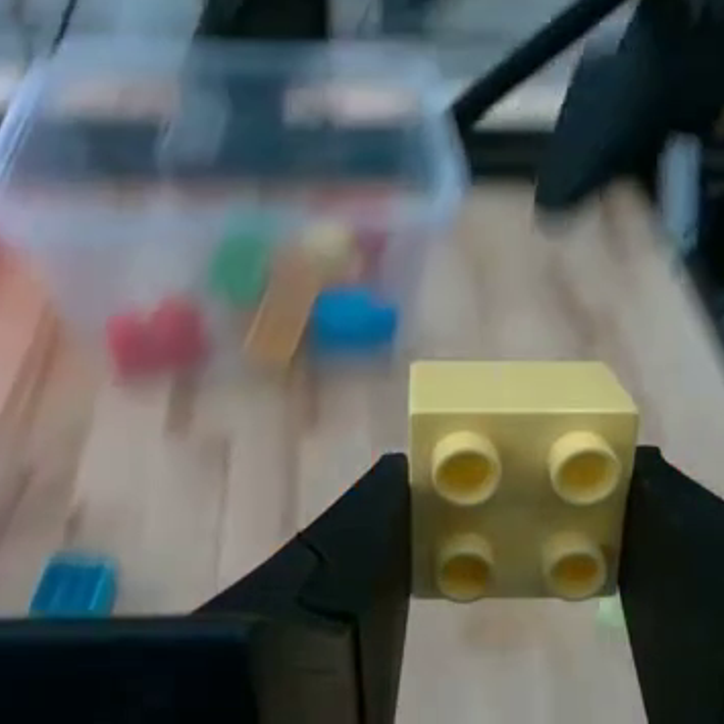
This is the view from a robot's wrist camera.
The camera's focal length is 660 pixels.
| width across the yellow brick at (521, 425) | 30 millimeters. |
